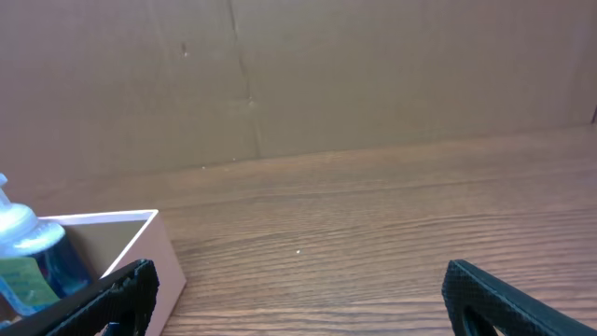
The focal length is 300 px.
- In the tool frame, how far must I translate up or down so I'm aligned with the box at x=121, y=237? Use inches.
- 5.2in down
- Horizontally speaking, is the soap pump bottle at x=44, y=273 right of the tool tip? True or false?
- False
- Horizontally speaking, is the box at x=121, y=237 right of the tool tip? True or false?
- False
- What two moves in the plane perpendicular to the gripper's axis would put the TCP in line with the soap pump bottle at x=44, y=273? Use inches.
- 9.7in to the left and 5.7in down
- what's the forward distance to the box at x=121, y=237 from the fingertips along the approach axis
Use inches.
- 7.4in
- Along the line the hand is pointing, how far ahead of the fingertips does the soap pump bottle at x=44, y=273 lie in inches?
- 5.9in
